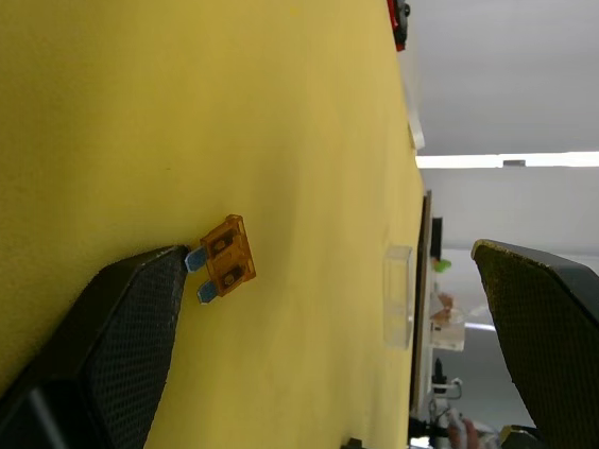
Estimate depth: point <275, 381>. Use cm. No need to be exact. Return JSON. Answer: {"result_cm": 15}
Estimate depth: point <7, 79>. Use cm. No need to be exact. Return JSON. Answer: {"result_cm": 6}
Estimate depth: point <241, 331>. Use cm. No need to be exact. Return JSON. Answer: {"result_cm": 13}
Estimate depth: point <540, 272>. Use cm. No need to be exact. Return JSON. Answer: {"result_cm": 7}
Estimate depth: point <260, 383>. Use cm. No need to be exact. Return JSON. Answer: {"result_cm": 14}
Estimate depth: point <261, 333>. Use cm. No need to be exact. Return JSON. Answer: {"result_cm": 14}
